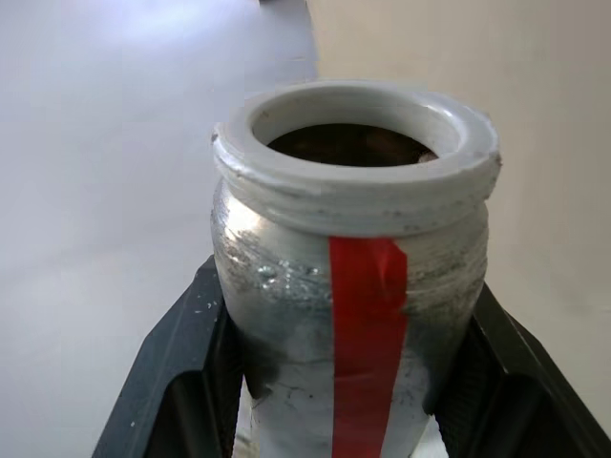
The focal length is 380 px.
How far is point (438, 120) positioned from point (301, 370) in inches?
1.84

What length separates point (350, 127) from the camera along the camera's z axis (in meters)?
0.068

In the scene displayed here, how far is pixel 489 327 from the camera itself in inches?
2.49

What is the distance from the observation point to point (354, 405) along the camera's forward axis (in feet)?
0.211

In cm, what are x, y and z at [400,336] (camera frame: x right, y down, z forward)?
(1.4, 1.6, 5.6)

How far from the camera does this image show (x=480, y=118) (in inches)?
2.38

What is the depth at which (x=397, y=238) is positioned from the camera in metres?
0.053

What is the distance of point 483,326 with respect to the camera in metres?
0.063

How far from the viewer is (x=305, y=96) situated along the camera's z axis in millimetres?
64

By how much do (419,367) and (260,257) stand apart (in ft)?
0.104

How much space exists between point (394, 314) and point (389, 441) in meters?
0.034

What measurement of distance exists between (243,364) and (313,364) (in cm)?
1.9

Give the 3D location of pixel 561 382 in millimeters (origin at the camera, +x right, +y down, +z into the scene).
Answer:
(40, 24, 58)

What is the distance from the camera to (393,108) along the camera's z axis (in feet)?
0.211

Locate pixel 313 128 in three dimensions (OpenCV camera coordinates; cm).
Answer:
(0.2, -1.8, 6.8)

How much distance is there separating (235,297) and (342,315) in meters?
0.018

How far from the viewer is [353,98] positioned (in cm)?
6.5
